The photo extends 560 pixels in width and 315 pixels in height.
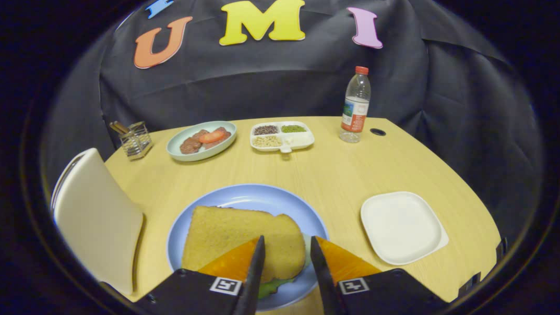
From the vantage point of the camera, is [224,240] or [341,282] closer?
[341,282]

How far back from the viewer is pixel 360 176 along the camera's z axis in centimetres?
30.3

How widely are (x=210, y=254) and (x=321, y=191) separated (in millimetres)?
210

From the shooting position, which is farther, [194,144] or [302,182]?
[194,144]

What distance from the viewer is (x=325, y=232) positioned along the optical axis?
6.60 inches

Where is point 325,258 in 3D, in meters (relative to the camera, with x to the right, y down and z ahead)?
(0.030, 0.080, 0.092)

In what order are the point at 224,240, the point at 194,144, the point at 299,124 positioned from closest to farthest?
the point at 224,240 → the point at 194,144 → the point at 299,124

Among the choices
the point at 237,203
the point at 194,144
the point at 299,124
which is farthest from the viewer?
the point at 299,124

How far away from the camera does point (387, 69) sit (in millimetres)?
587

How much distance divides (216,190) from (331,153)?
0.877 feet

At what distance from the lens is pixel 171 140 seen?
0.415m

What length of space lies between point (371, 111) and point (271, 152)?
0.644 m

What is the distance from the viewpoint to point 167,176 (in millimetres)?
321

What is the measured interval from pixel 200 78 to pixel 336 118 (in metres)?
0.588

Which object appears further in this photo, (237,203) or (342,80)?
(342,80)

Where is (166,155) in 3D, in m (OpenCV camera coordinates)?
(-0.327, -0.011, 0.400)

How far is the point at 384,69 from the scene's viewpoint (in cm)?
59.2

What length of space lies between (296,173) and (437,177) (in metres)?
0.362

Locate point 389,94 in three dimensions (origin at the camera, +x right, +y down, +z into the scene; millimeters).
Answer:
(545, -381, 663)

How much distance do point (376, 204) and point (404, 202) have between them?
60 millimetres

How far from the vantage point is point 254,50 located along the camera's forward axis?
0.542 metres

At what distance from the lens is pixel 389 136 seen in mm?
462

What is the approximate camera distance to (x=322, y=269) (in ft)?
0.275
